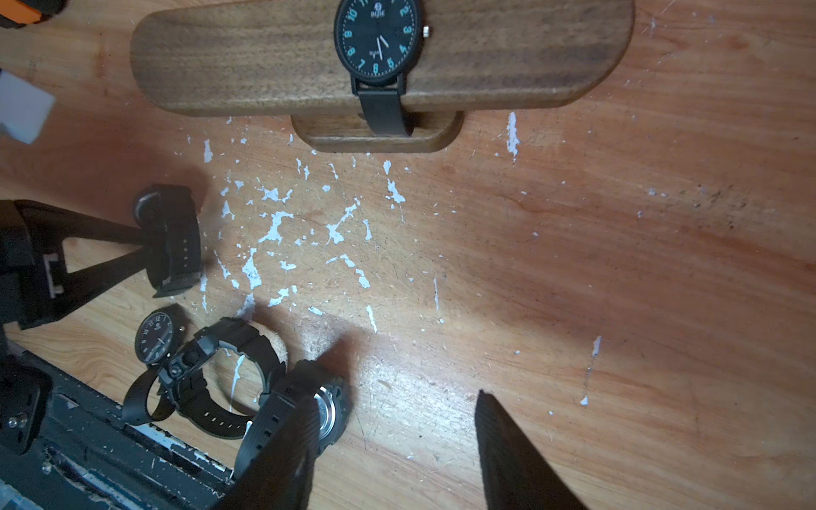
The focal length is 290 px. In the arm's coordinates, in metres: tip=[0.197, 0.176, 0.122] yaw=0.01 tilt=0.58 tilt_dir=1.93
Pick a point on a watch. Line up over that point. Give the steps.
Watch: pixel (381, 32)
Spot straight below the gripper: (435, 339)
Offset right in the picture ≈ -0.013 m
Offset up in the picture ≈ 0.138 m
Picture right, in the arm's axes = (cos(yaw), sin(yaw)) = (cos(0.01), sin(0.01)) = (1.000, 0.010)
Picture up, in the arm's axes = (-sin(yaw), cos(yaw)) = (-0.010, 1.000)
Move = offset right · picture right + offset up · picture up = -0.013 · (1.000, 0.010) + 0.138 · (-0.010, 1.000) = (-0.014, 0.138) m
Target = tip + move = (0.197, 0.176) + (-0.014, 0.138) = (0.183, 0.314) m
Length of the move = √((-0.014)² + 0.138²) = 0.139 m
Lined up to begin with (within 0.02 m)? 0.139 ≥ 0.02, so no
